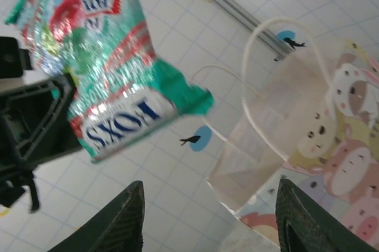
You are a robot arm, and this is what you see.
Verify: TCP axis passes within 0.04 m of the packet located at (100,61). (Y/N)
N

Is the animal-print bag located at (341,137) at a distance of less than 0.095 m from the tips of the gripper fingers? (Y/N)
N

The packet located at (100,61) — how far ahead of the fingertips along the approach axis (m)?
0.101 m

